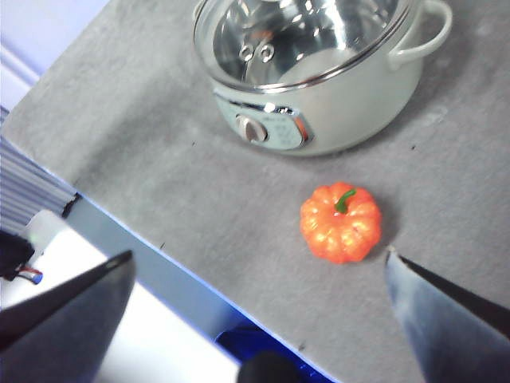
To move the knob at 250,129 onto the spot where the lid at 263,45 is, which way and how far in camera left/right, up/down and forward/back? No need to be exact.
Answer:
right by 1 centimeter, up by 13 centimeters, forward by 11 centimeters
Using the pot at 279,51 as the origin, is the knob at 250,129 up or down along the image's vertical axis?
Answer:
down
